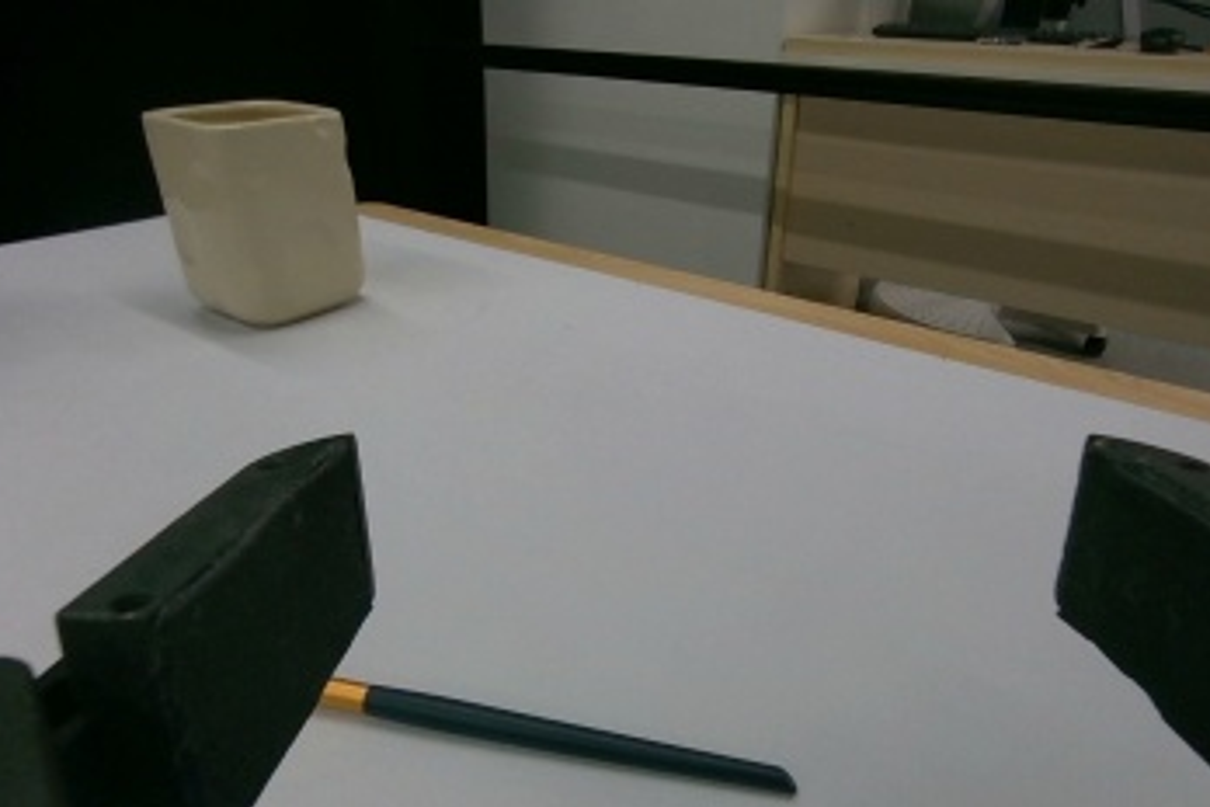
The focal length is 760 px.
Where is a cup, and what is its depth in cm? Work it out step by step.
Location: (262, 210)
Edges: (171, 225), (352, 192)
Size in pixels = √((352 - 171)² + (225 - 192)²) = 184 px
Actual size ≈ 9.6 cm
Distance = focal length · actual size / size in pixels = 760 · 9.6 / 184 = 39.7 cm
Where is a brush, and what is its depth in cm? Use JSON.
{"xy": [561, 732], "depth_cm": 18.5}
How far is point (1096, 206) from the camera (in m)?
1.23
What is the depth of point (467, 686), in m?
0.20
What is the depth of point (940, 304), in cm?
190.8
